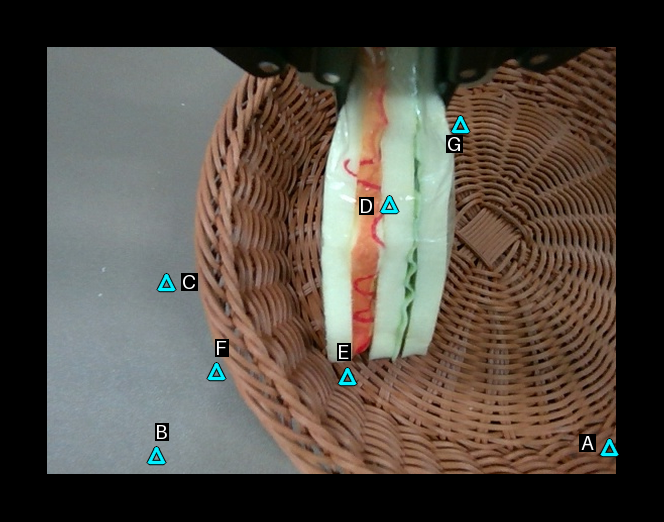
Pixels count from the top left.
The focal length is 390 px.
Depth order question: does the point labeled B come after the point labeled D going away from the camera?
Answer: yes
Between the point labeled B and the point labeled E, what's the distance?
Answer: Somewhere around 3.9 in.
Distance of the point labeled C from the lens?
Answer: Its depth is about 8.3 in.
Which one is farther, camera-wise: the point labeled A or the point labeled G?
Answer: That's the point labeled G.
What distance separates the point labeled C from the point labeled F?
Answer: roughly 2.2 in
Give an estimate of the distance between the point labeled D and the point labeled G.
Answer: About 5.4 in apart.
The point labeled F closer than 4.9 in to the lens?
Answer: no
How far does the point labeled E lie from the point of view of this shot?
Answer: Depth: 7.4 in.
